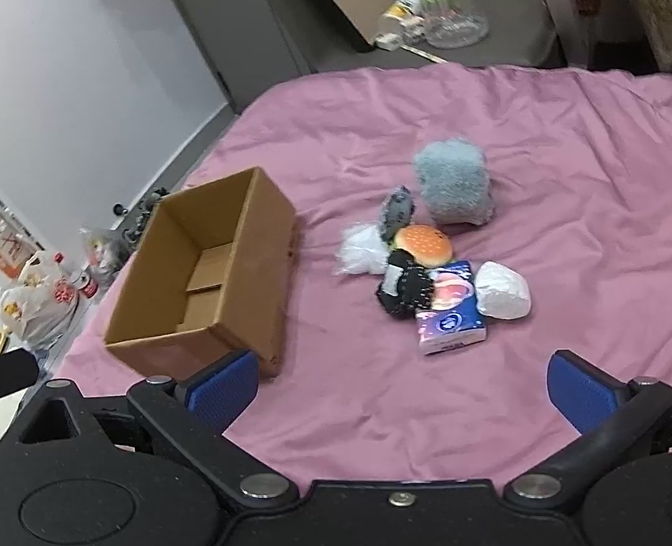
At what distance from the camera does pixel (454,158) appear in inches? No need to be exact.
Maybe 16 inches.
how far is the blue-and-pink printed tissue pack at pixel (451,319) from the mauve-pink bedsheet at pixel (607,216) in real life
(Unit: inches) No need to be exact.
About 7 inches apart.
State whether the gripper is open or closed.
Open
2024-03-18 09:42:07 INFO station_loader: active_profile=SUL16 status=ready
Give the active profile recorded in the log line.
SUL16
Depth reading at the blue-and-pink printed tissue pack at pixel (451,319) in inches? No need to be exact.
The blue-and-pink printed tissue pack at pixel (451,319) sits about 14 inches away.
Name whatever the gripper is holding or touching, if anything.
Nothing
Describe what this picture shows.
A black gripper with blue pads is above a pink sheet holding an open cardboard box and a cluster of small items, including a burger-shaped toy, a fluffy grey-blue object and a printed packet.
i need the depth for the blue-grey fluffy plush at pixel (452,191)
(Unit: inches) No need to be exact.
It's roughly 15 inches from the lens.
